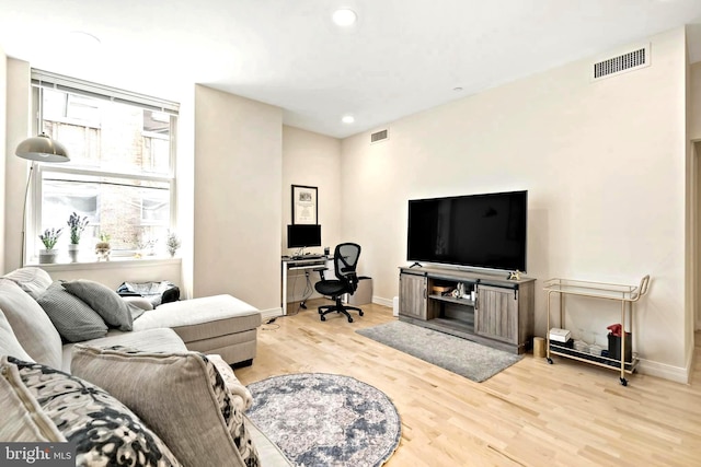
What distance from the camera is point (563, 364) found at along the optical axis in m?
3.00

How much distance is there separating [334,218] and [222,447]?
536cm

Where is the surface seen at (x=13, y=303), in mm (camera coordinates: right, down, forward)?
(-1630, 339, 1562)

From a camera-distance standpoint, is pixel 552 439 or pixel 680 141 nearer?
pixel 552 439

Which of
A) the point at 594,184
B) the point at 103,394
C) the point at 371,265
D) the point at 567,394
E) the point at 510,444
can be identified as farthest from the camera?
the point at 371,265

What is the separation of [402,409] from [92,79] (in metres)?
4.71

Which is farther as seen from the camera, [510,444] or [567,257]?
[567,257]

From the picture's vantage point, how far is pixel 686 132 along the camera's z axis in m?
2.67

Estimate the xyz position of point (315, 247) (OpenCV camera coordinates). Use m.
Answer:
(-0.61, 0.25, 5.72)

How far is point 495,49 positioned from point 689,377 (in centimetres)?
331

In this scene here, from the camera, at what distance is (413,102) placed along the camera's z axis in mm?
4348

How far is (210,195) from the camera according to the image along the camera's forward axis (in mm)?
4016

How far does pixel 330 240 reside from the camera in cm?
595

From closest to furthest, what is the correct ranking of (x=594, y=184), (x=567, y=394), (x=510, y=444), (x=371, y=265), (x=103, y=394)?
(x=103, y=394)
(x=510, y=444)
(x=567, y=394)
(x=594, y=184)
(x=371, y=265)

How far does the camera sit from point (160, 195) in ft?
14.2

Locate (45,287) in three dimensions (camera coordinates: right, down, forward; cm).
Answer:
(-223, 39, 236)

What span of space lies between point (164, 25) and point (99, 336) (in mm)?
2506

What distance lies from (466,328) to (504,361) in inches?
28.3

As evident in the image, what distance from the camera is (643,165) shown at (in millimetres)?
2869

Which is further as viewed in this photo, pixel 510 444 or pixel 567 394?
pixel 567 394

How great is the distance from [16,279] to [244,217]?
2.36 meters

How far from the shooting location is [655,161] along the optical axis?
111 inches

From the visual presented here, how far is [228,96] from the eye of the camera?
4.12m
